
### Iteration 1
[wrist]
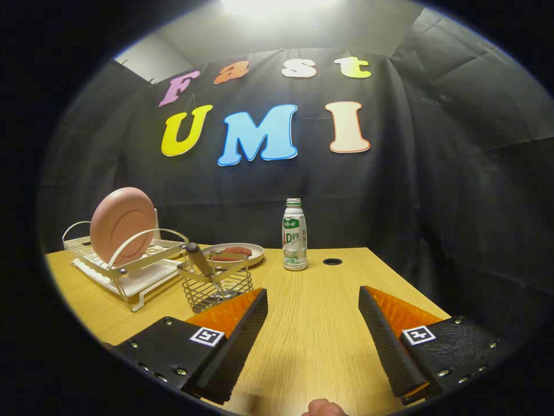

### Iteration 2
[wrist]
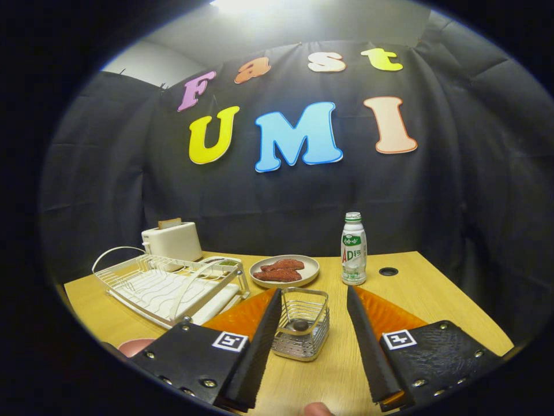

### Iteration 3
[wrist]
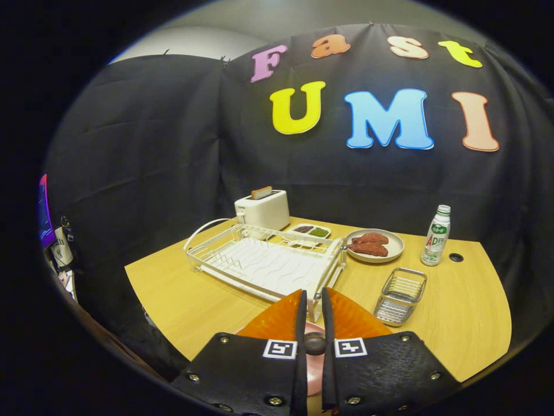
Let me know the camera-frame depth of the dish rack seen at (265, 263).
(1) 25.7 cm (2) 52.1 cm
(2) 52.1 cm
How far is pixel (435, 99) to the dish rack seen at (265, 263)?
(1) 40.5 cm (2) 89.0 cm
(2) 89.0 cm
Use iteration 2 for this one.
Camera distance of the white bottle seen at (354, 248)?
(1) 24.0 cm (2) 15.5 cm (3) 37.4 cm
(3) 37.4 cm
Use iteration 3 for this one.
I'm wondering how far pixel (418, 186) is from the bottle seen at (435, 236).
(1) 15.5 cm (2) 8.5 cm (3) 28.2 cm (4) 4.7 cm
(3) 28.2 cm
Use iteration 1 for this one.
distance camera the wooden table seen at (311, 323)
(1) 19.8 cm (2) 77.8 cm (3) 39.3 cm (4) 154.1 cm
(1) 19.8 cm
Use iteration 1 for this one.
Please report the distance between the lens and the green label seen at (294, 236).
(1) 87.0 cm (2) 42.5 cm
(2) 42.5 cm
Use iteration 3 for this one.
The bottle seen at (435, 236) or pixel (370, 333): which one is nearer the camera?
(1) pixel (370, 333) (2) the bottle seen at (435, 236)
(1) pixel (370, 333)
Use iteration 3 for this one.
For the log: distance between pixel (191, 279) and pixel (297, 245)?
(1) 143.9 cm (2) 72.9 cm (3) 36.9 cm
(3) 36.9 cm
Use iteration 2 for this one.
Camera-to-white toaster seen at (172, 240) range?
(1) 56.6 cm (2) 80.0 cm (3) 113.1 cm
(1) 56.6 cm
